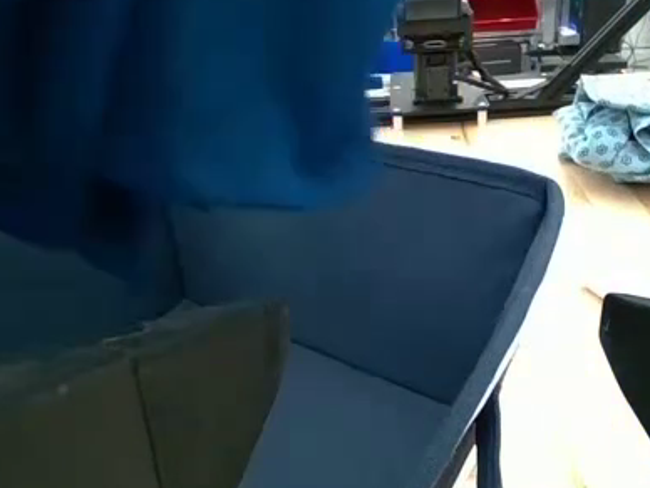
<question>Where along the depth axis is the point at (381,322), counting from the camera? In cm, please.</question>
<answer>Approx. 27 centimetres</answer>
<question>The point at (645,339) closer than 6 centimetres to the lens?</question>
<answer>No</answer>
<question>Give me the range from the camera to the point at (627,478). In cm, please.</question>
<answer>Approx. 23 centimetres</answer>
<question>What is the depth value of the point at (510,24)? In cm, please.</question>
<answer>Approx. 338 centimetres</answer>
